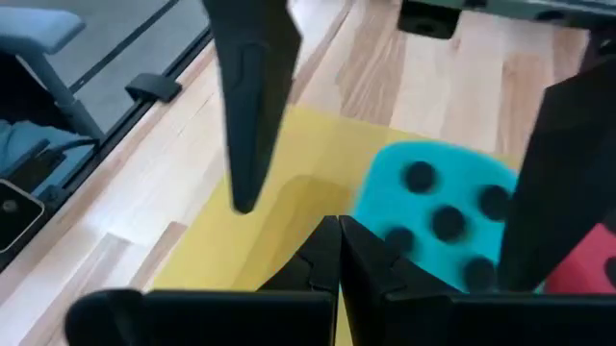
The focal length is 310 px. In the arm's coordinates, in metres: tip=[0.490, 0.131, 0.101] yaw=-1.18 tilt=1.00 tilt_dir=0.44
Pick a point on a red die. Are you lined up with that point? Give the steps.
Red die: pixel (584, 273)
Spot straight below the gripper: (340, 304)
Error right in the image ≈ 0.093 m
Error up in the image ≈ -0.010 m (measured in the arm's xy plane; from this camera angle, the point appears above the landing spot)
Image right, in the arm's axes = (cos(yaw), sin(yaw)) = (cos(-1.18), sin(-1.18)) = (0.381, -0.925)
Image up, in the arm's axes = (-sin(yaw), cos(yaw)) = (0.925, 0.381)
Move = error right × image right + error up × image up = 0.093 × (0.381, -0.925) + (-0.010) × (0.925, 0.381) = (0.026, -0.090) m
New position = tip + move = (0.490, 0.131) + (0.026, -0.090) = (0.516, 0.041) m
Length of the move = √(0.026² + (-0.090)²) = 0.094 m
Lined up (within 0.02 m)? 0.094 ≥ 0.02, so no
